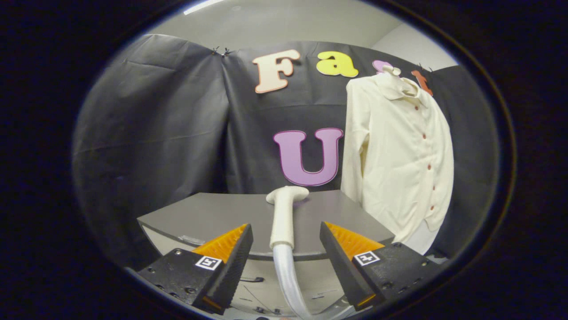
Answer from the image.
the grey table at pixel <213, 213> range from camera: 29.8cm
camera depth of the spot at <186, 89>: 42.9cm
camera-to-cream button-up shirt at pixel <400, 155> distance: 27.5cm
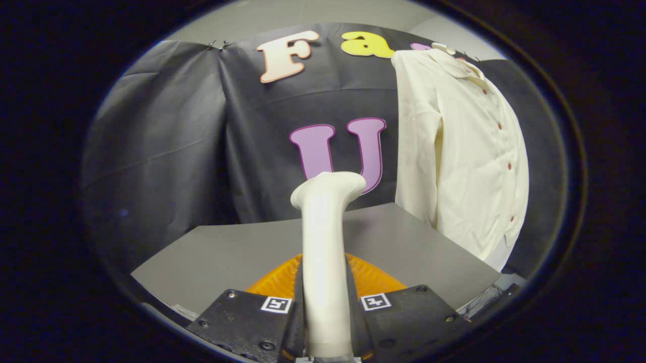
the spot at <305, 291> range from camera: 8.9cm
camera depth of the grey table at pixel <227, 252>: 22.4cm
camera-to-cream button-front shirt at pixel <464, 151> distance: 17.9cm
